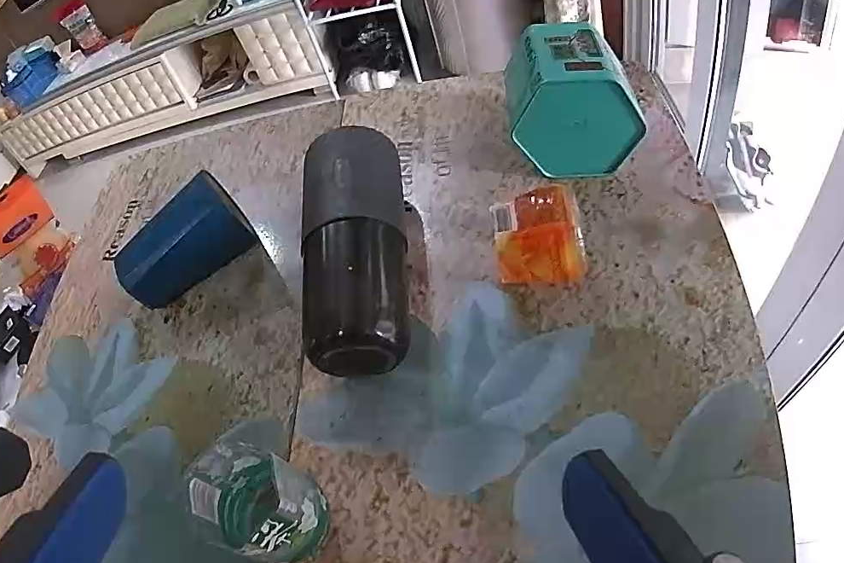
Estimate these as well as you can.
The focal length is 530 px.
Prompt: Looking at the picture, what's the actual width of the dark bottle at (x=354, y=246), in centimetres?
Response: Looks like 6.8 centimetres.

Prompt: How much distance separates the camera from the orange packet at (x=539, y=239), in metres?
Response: 0.305 metres from the camera.

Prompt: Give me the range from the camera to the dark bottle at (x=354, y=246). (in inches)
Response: Its depth is about 13.0 inches.

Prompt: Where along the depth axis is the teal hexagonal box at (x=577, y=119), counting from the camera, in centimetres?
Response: Roughly 34.1 centimetres from the viewpoint.

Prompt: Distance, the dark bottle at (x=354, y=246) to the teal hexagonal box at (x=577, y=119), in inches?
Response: About 7.6 inches, straight-line.

